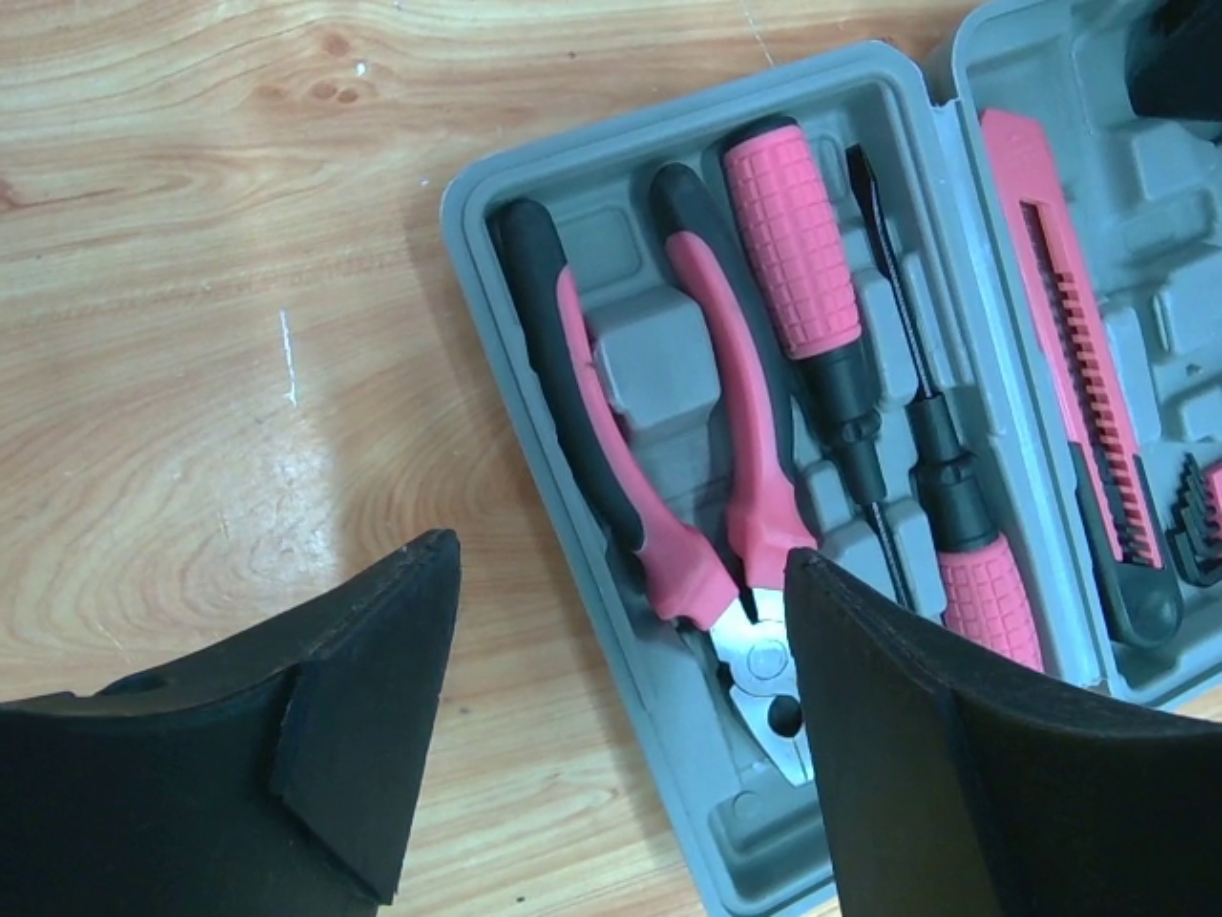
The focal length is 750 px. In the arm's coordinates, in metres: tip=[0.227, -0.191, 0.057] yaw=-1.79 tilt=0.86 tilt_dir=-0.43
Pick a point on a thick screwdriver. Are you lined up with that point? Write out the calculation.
Thick screwdriver: pixel (778, 195)
Spot straight below the gripper: (588, 535)
Gap right in the image: about 0.041 m
Gap up in the image: about 0.081 m
Image right, in the arm's axes = (cos(yaw), sin(yaw)) = (cos(-1.79), sin(-1.79)) = (-0.217, -0.976)
Image up, in the arm's axes = (-sin(yaw), cos(yaw)) = (0.976, -0.217)
Move = gap right * image right + gap up * image up = 0.041 * (-0.217, -0.976) + 0.081 * (0.976, -0.217) = (0.070, -0.058) m
Target = tip + move = (0.227, -0.191) + (0.070, -0.058) = (0.297, -0.249) m
Distance to move = sqrt(0.070^2 + (-0.058)^2) = 0.091 m
Lined up (within 0.02 m)? 0.091 >= 0.02, so no
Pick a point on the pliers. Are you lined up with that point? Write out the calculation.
Pliers: pixel (690, 583)
Spot straight below the gripper: (588, 535)
Gap right in the image: about 0.025 m
Gap up in the image: about -0.013 m
Image right, in the arm's axes = (cos(yaw), sin(yaw)) = (cos(-1.79), sin(-1.79)) = (-0.217, -0.976)
Image up, in the arm's axes = (-sin(yaw), cos(yaw)) = (0.976, -0.217)
Move = gap right * image right + gap up * image up = 0.025 * (-0.217, -0.976) + (-0.013) * (0.976, -0.217) = (-0.018, -0.022) m
Target = tip + move = (0.227, -0.191) + (-0.018, -0.022) = (0.209, -0.213) m
Distance to move = sqrt((-0.018)^2 + (-0.022)^2) = 0.028 m
Lined up (within 0.02 m)? 0.028 >= 0.02, so no
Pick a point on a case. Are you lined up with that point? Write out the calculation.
Case: pixel (1045, 62)
Spot straight below the gripper: (588, 535)
Gap right in the image: about 0.123 m
Gap up in the image: about 0.128 m
Image right, in the arm's axes = (cos(yaw), sin(yaw)) = (cos(-1.79), sin(-1.79)) = (-0.217, -0.976)
Image up, in the arm's axes = (-sin(yaw), cos(yaw)) = (0.976, -0.217)
Move = gap right * image right + gap up * image up = 0.123 * (-0.217, -0.976) + 0.128 * (0.976, -0.217) = (0.098, -0.148) m
Target = tip + move = (0.227, -0.191) + (0.098, -0.148) = (0.325, -0.339) m
Distance to move = sqrt(0.098^2 + (-0.148)^2) = 0.178 m
Lined up (within 0.02 m)? 0.178 >= 0.02, so no
